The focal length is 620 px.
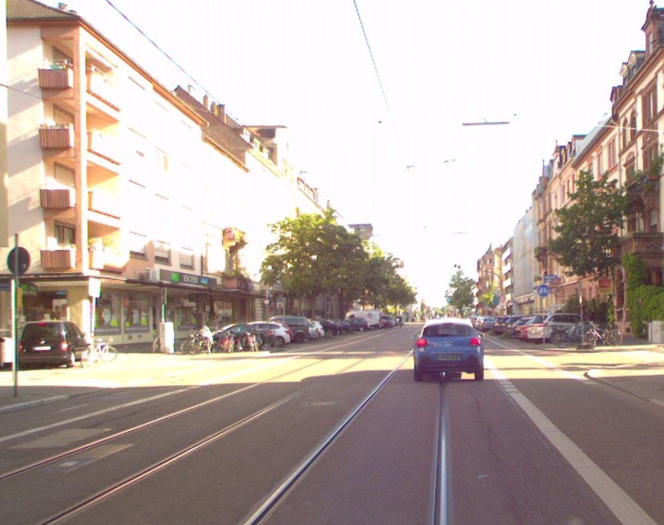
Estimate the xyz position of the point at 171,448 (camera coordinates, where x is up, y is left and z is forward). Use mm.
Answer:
(-2283, 1893, 7876)

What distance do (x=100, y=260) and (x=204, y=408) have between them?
911 inches

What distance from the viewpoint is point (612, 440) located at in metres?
6.82

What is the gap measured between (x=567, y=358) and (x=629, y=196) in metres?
20.6

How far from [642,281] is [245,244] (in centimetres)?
3218

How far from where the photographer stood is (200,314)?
4561 cm

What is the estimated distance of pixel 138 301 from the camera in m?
38.0

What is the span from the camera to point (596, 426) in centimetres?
771

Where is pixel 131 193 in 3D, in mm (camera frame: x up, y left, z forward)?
(3627, 10554, 36950)

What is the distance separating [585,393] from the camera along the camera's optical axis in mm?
11160

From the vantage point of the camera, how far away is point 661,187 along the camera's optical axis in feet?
107

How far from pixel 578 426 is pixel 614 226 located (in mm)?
39219

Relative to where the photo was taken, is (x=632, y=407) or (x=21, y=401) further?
(x=21, y=401)

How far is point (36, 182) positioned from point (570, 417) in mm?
29602

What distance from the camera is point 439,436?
7.83 metres

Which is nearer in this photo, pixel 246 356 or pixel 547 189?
pixel 246 356

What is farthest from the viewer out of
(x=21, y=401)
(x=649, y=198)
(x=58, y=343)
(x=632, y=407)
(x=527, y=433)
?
(x=649, y=198)

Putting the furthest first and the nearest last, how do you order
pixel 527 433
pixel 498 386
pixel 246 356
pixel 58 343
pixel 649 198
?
pixel 649 198 → pixel 246 356 → pixel 58 343 → pixel 498 386 → pixel 527 433

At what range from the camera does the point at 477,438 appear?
735 cm

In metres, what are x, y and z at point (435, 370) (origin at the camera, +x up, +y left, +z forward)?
(-2.44, -2.44, 13.79)

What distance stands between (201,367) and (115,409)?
1018cm

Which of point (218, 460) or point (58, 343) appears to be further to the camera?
point (58, 343)

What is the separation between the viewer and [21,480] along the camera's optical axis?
21.8 ft
